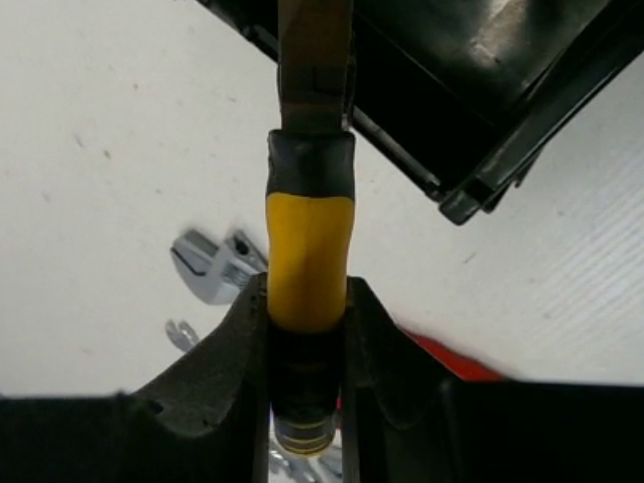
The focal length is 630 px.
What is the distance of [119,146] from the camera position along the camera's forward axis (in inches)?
15.95

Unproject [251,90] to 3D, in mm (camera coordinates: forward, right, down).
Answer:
(318, -36, -78)

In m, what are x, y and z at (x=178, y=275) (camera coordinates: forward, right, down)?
(0.449, -0.103, 0.024)

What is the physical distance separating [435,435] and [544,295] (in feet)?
0.873

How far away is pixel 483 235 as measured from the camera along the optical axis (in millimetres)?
292

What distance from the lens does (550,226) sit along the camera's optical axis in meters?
0.271

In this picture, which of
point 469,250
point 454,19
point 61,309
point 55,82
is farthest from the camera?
point 61,309

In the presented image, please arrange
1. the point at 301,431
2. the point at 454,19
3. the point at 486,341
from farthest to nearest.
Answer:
1. the point at 486,341
2. the point at 454,19
3. the point at 301,431

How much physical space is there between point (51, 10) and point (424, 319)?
0.286 metres

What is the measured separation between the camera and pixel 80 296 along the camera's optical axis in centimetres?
55.2

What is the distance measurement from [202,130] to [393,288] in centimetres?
14.0

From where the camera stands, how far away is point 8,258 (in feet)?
1.947

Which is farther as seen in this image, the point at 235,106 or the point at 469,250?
the point at 235,106

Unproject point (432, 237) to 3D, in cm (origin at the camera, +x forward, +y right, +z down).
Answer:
(30.8, 5.4, -0.2)

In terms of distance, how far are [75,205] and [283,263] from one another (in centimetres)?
41.2

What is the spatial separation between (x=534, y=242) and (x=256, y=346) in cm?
20.4

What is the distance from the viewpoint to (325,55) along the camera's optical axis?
3.42 inches

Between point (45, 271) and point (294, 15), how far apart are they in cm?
54.4

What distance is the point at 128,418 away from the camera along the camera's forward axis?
0.040m

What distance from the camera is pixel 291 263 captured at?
10.7cm

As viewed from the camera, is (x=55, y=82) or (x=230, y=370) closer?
(x=230, y=370)

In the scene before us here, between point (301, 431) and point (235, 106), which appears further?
point (235, 106)

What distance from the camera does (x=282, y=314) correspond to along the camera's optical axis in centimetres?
11.4
